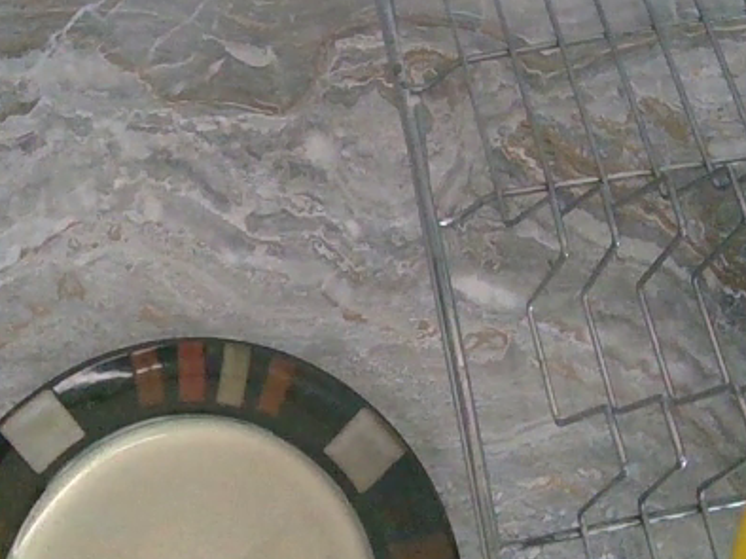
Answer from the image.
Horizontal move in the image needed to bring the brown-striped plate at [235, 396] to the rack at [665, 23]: right.
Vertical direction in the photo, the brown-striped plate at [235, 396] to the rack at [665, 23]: up.
